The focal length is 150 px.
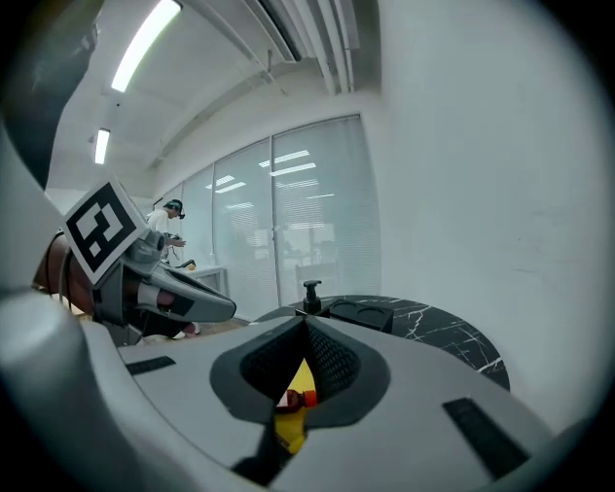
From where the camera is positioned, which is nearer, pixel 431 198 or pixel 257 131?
pixel 431 198

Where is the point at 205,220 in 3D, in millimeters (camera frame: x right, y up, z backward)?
(-1605, 404, -2036)

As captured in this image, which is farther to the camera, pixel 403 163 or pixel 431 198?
pixel 403 163

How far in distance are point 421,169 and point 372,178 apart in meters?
0.51

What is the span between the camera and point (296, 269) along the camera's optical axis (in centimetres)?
104.2

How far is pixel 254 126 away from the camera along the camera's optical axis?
1654 mm

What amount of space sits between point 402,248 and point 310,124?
1.66 meters

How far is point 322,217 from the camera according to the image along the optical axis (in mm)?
1449

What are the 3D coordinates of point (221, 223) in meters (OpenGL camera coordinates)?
(-1.230, 0.324, -1.914)

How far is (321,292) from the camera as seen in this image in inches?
44.57

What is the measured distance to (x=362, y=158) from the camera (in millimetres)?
1280

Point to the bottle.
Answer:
[294, 396]

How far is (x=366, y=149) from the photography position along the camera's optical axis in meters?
1.26

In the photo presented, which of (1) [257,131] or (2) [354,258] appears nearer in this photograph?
(2) [354,258]

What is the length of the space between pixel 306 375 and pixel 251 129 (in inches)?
98.85

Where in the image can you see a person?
(169, 215)

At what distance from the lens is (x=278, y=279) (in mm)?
1646

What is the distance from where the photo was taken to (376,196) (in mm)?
1266

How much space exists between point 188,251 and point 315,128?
2.81 m

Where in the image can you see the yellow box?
(288, 427)
